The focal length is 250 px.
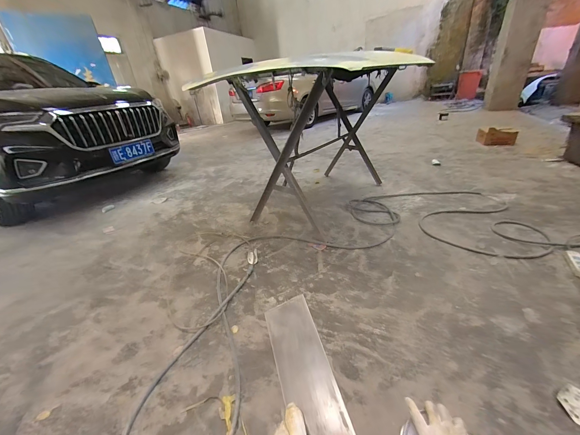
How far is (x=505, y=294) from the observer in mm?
1108

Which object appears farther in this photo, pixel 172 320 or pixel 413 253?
pixel 413 253

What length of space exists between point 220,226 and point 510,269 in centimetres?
174.5

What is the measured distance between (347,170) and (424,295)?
6.092 feet

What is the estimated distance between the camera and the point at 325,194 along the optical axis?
7.148 ft

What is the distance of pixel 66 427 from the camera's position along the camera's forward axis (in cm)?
78.7

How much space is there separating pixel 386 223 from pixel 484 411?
1.083m

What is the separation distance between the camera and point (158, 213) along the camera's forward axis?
7.114 ft

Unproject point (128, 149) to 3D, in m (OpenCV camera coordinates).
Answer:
(-1.510, -0.633, 2.300)

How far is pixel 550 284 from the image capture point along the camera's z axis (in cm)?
114.9

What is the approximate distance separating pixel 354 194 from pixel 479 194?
96.8 centimetres

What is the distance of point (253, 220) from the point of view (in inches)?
70.88

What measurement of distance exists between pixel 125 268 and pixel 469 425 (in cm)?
174.3

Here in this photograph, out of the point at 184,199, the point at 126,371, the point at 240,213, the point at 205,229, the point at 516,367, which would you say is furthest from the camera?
the point at 184,199

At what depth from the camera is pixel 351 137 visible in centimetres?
212.8

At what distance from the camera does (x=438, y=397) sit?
778mm

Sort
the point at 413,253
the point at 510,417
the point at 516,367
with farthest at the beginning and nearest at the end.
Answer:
the point at 413,253, the point at 516,367, the point at 510,417

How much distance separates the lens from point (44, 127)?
1841 millimetres

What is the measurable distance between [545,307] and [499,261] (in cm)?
27.6

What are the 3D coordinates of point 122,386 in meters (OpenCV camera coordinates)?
(-0.603, 0.610, 0.888)

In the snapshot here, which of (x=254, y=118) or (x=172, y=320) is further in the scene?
(x=254, y=118)

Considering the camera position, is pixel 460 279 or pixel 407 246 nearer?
pixel 460 279

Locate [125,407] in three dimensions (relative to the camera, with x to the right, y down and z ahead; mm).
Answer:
(-556, 643, 832)
